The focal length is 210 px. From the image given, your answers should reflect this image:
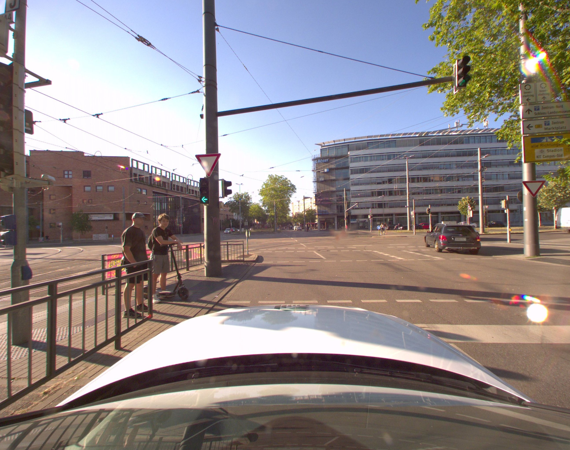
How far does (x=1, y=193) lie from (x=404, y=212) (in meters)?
97.2

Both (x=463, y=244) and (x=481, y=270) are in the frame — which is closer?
(x=481, y=270)

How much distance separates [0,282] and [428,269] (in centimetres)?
1472

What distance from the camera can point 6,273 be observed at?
29.6 ft

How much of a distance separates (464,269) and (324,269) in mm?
4857

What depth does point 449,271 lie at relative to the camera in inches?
280

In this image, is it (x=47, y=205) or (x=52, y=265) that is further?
(x=47, y=205)

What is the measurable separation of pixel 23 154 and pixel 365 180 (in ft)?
204

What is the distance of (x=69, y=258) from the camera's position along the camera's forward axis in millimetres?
13702

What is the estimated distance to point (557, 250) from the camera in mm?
10644

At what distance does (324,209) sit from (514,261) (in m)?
54.9

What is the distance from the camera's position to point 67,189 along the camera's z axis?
52.3m

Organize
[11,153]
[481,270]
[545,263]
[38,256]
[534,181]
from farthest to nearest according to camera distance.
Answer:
1. [38,256]
2. [534,181]
3. [545,263]
4. [481,270]
5. [11,153]

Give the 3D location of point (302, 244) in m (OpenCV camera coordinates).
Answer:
(1.12, 1.77, 18.11)

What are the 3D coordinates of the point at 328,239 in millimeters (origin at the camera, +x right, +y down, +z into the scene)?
(4530, 1764, 24582)

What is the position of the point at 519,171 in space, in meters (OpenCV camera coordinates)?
(60.92, -13.56, 56.35)

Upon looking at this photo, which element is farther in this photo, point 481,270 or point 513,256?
point 513,256

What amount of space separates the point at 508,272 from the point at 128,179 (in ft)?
220

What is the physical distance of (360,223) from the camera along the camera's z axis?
6103cm

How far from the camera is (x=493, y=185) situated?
56324 millimetres

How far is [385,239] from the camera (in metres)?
21.0

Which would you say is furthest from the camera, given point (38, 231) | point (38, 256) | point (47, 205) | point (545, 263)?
point (38, 231)

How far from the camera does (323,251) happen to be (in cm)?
1295
